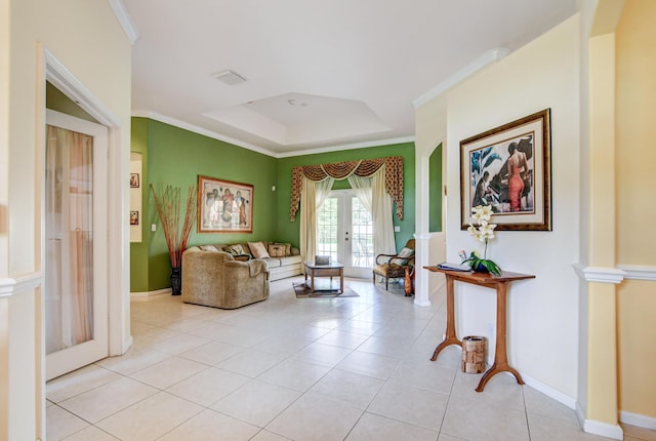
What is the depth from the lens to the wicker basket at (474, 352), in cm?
287.5
